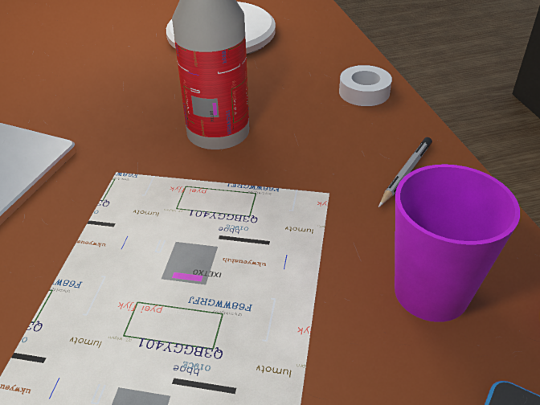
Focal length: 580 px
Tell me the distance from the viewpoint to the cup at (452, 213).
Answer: 17.2 inches.
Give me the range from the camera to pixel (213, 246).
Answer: 19.3 inches.
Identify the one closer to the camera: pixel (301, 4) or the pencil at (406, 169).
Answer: The pencil at (406, 169).
